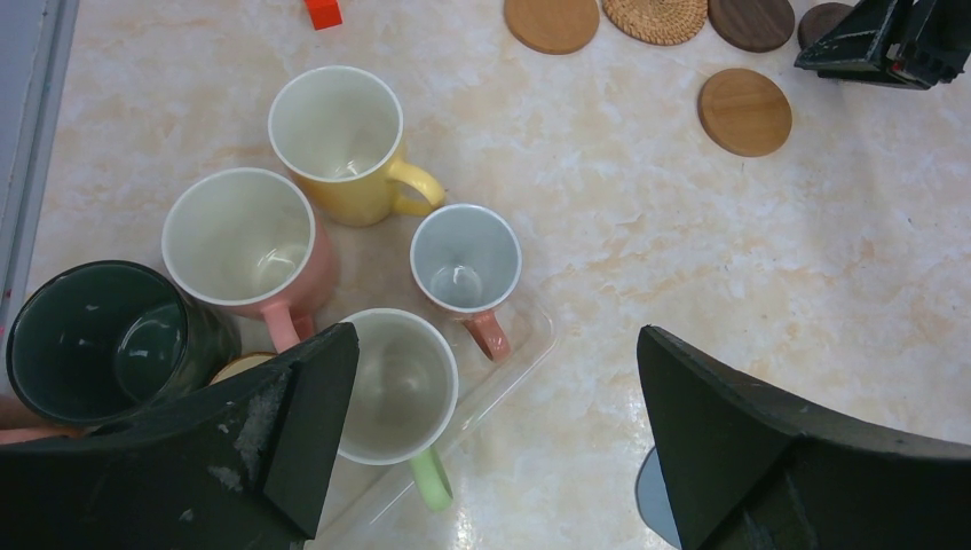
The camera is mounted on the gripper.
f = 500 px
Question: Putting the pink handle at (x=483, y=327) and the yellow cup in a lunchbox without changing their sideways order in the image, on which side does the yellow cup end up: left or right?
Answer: left

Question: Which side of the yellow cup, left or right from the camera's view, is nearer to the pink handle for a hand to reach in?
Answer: right

